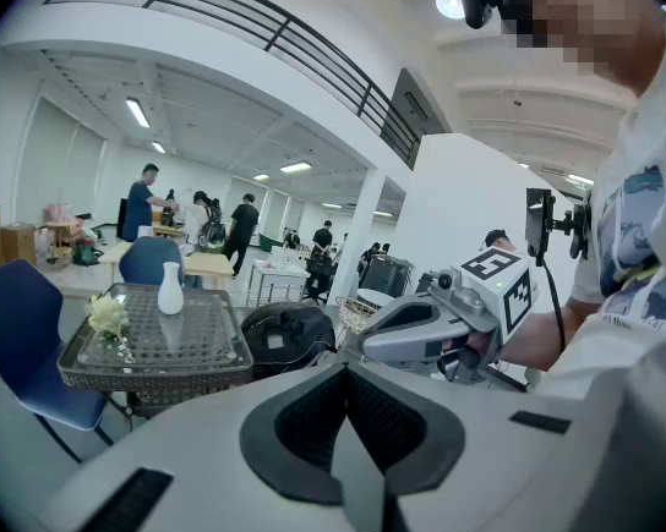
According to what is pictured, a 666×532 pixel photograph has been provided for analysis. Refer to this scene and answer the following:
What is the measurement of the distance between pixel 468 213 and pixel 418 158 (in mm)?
1494

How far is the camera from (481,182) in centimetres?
236.6

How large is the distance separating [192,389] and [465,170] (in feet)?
13.002

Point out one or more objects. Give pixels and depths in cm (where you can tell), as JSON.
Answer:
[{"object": "vase", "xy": [169, 290], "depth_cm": 61.6}, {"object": "flowers", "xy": [109, 316]}]

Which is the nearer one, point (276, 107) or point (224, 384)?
point (224, 384)

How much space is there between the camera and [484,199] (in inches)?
92.43

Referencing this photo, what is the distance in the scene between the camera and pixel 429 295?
0.686 ft

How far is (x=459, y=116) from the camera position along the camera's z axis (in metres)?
3.504

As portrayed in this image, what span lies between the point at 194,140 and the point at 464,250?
20.677 feet

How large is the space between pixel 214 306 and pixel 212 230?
184.4 cm

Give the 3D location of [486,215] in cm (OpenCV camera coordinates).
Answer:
(238.3, -81.0, 232.2)

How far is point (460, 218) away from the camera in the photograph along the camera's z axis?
2.586 meters

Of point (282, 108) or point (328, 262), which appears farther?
point (328, 262)

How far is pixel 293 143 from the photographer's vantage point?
314.7 centimetres

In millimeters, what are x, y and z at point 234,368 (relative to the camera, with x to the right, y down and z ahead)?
(-321, 329, 512)

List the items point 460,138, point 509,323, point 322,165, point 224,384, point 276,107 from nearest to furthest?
point 509,323 → point 224,384 → point 276,107 → point 460,138 → point 322,165

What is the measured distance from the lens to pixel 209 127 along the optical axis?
2857 millimetres

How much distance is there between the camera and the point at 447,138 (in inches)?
108.01
